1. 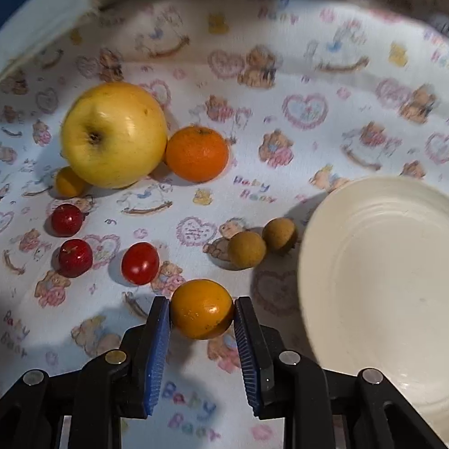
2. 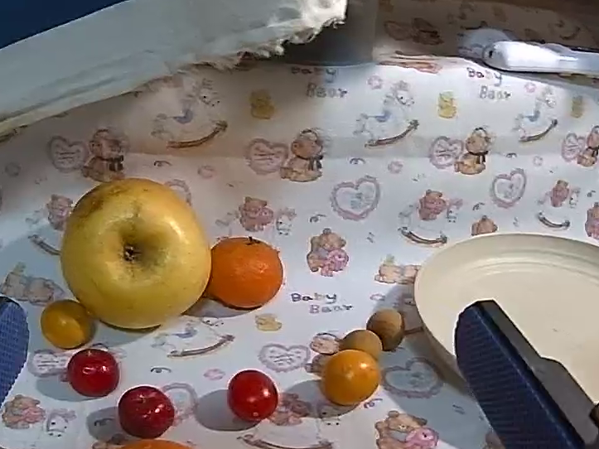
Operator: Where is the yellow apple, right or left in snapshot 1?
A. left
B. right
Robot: A
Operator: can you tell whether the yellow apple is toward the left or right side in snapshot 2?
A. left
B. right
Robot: A
